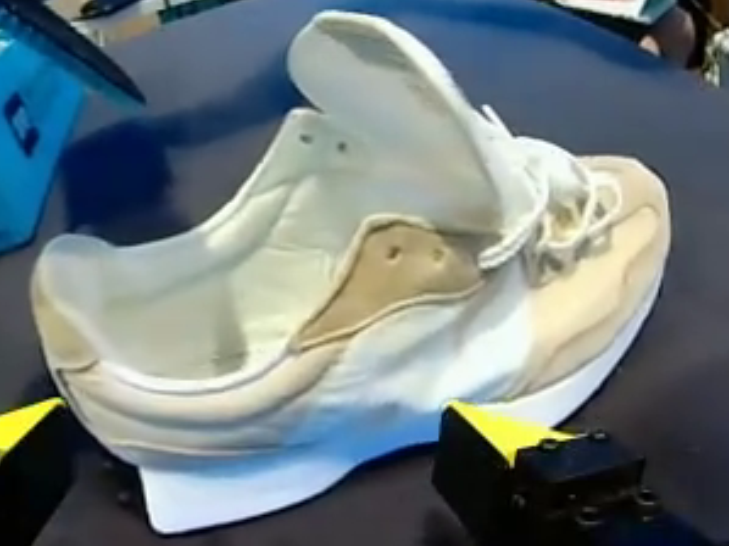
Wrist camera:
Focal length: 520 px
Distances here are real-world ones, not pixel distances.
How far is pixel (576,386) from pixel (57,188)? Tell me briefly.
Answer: Estimated: 456 mm.
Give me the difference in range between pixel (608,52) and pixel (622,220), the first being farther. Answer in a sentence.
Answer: Pixel (608,52) is 268 mm farther back.
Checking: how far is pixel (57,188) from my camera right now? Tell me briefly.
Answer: 422 mm from the camera.
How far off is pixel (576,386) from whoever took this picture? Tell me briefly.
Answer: Approximately 200 mm.
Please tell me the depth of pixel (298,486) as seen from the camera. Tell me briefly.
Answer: 190 mm from the camera.
